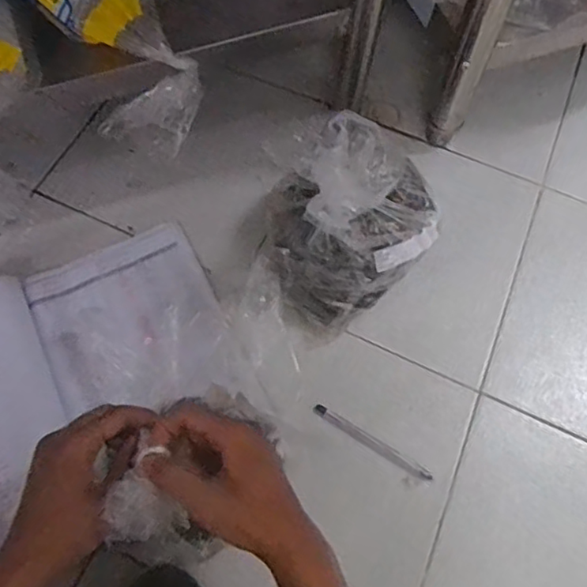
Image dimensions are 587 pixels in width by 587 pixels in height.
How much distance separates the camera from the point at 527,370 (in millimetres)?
708

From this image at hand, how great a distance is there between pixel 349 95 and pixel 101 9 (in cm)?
32.5

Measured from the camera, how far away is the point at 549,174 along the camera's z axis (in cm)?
80.6

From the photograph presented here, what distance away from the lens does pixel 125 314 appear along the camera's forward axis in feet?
2.317

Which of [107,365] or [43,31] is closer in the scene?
[43,31]

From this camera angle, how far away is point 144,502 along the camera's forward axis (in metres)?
0.456

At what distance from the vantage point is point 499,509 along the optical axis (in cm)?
65.9

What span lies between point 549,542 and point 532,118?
0.540m

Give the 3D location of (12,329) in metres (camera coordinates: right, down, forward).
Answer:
(-0.316, 0.038, 0.684)

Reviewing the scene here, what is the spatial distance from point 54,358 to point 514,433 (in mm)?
509

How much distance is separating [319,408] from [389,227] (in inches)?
8.35

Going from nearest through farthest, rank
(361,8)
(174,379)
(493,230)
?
1. (361,8)
2. (174,379)
3. (493,230)

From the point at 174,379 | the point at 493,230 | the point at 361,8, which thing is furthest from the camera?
the point at 493,230

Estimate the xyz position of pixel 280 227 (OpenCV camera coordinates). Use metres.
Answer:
(-0.014, -0.075, 0.671)

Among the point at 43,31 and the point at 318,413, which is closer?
the point at 43,31

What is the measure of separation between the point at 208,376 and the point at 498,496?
1.072 feet

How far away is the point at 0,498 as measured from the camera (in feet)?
2.000

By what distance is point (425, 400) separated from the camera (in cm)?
69.4

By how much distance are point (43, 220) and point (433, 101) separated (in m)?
0.527

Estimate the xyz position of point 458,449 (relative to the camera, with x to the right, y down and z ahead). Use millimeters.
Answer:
(176, 162, 677)

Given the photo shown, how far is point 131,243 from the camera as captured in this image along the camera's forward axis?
739mm

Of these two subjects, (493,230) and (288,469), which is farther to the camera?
(493,230)

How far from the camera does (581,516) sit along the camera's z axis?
2.148 ft
